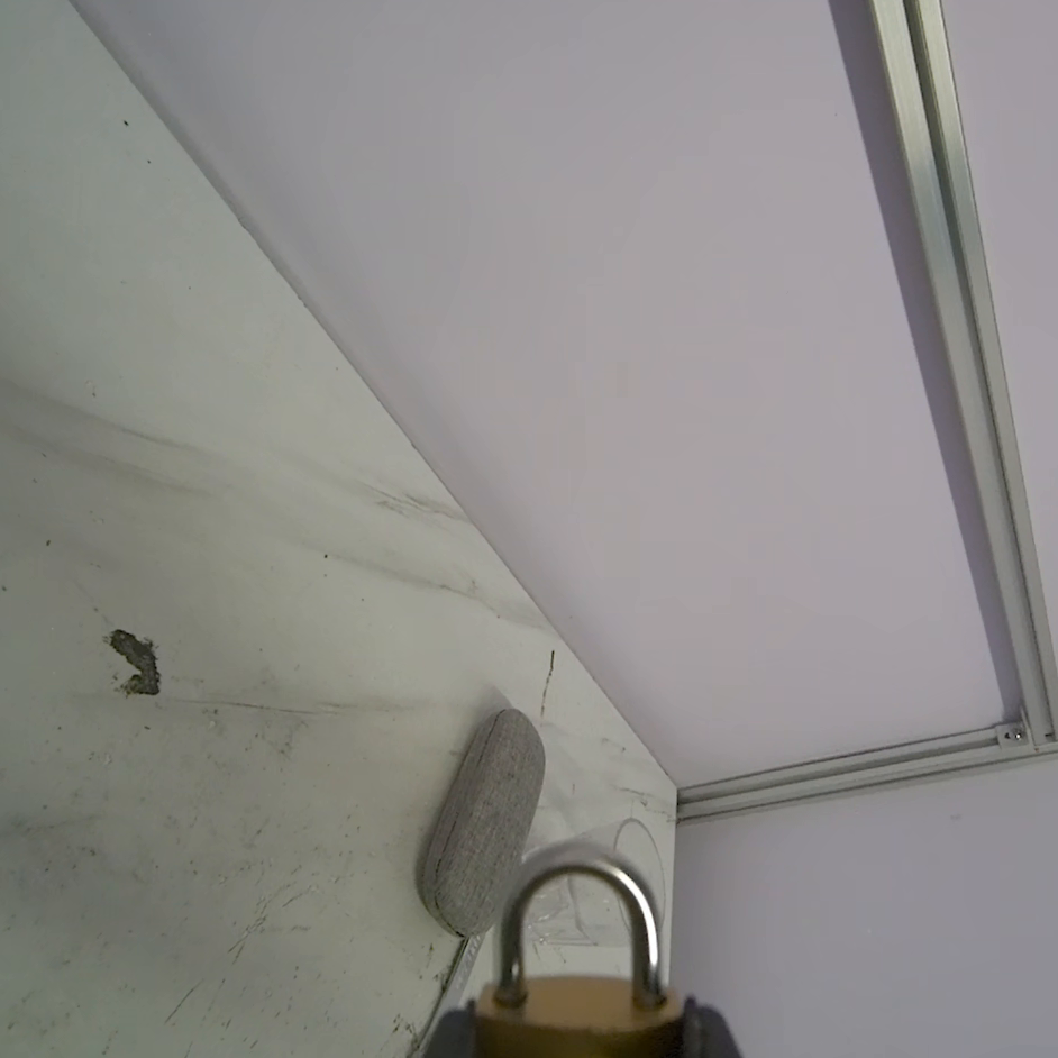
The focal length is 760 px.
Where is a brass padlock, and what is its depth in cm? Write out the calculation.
Pixel: (577, 1040)
Edge pixels: (476, 1035), (677, 1039)
Size in the image = sqrt((677 - 476)^2 + (1039 - 1035)^2) = 201 px
Actual size ≈ 2.2 cm
Distance = focal length * actual size / size in the image = 760 * 2.2 / 201 = 8.3 cm
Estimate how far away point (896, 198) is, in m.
0.449
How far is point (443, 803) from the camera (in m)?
0.516
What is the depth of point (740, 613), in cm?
70.6
